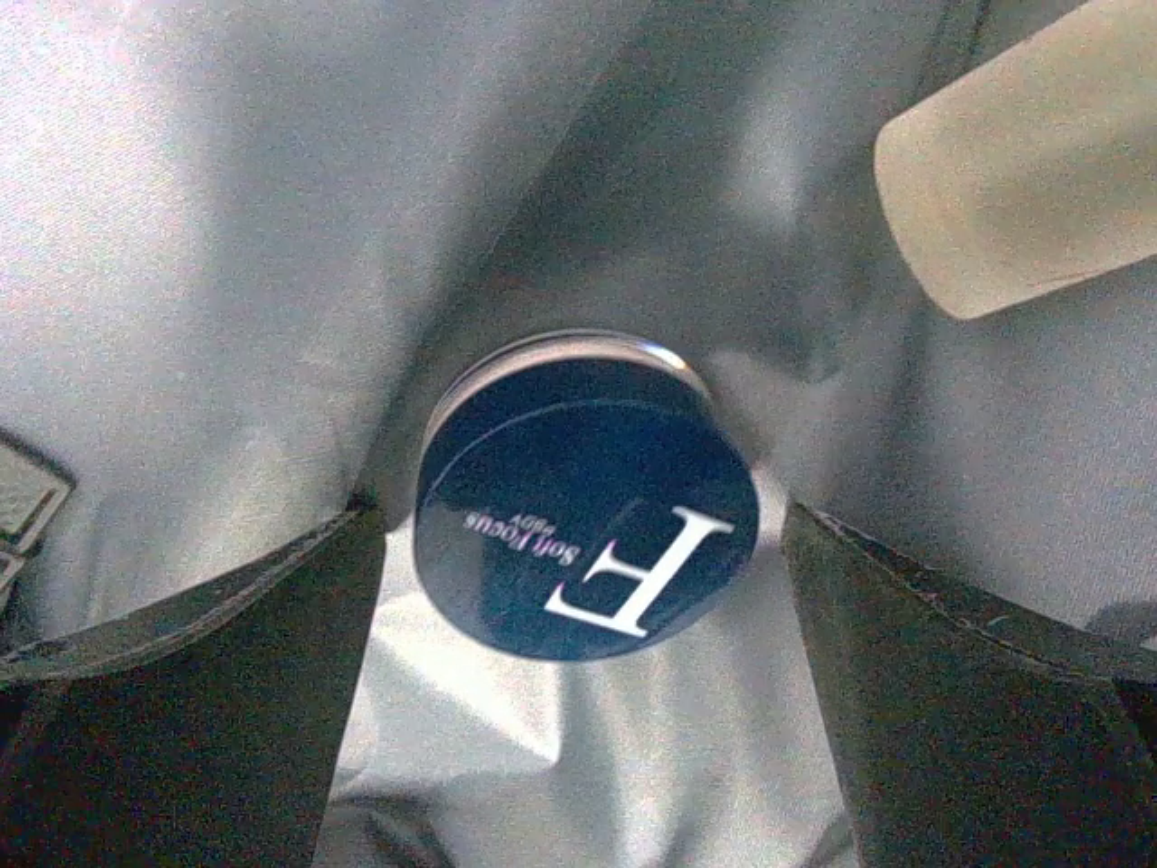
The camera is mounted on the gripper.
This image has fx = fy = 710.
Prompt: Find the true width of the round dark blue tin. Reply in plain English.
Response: Maybe 2.4 in.

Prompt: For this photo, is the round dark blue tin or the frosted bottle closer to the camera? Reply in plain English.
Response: I'd say the frosted bottle.

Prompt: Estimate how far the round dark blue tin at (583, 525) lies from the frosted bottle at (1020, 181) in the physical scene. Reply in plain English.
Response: Around 3.4 in.

